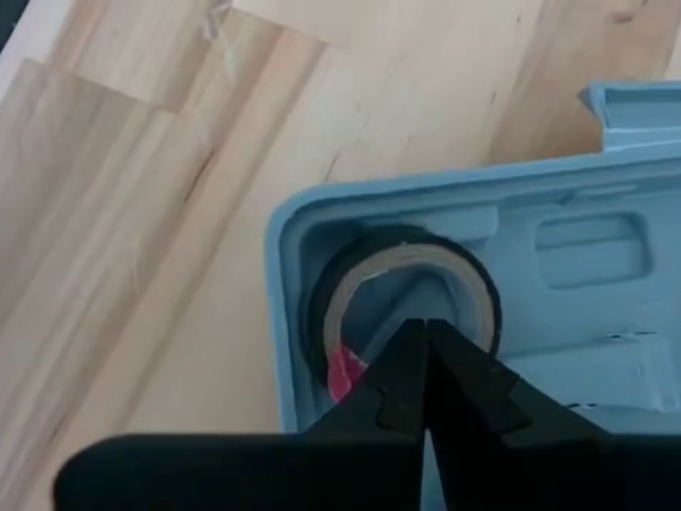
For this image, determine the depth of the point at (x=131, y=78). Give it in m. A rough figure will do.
Its depth is about 0.13 meters.

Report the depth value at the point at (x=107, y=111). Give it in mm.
Roughly 132 millimeters.

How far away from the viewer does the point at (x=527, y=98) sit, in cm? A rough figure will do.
About 13 centimeters from the camera.

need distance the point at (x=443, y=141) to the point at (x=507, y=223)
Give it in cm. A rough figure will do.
Estimated: 3 centimeters.

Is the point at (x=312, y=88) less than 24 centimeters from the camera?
yes

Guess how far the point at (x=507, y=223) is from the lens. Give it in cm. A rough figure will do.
It's about 12 centimeters away.

